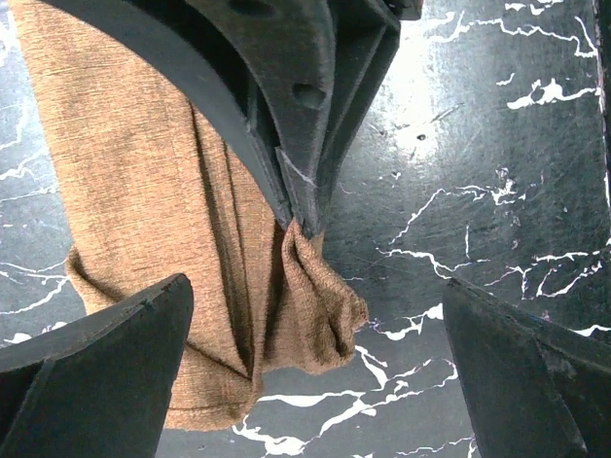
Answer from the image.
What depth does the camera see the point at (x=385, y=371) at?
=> ~217 mm.
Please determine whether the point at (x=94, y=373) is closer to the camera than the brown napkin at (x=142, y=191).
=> Yes.
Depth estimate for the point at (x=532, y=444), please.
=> ~84 mm.
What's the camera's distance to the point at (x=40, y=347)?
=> ~84 mm.
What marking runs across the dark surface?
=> White, marble-like veins
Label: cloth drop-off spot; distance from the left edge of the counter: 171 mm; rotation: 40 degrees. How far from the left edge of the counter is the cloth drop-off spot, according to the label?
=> The drop-off spot is 171 mm from the left edge of the counter.
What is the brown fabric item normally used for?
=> Wiping or drying things
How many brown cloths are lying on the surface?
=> There is one brown cloth.
